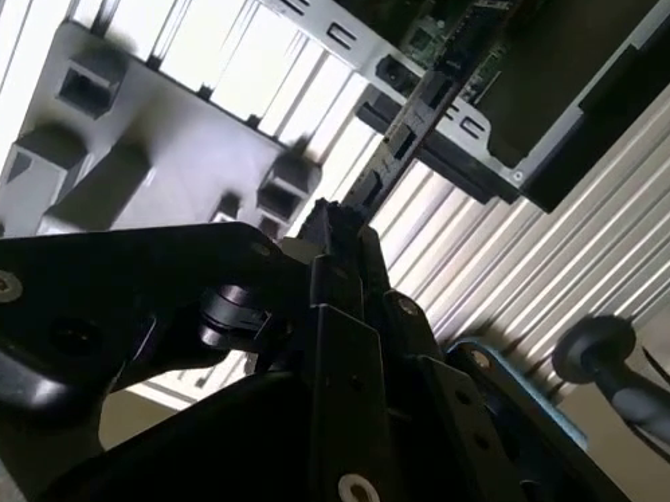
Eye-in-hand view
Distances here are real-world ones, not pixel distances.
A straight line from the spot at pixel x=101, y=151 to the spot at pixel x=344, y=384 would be 36 centimeters long.
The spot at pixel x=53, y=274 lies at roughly 8 centimeters from the camera.
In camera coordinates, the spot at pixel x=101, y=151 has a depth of 39 centimeters.
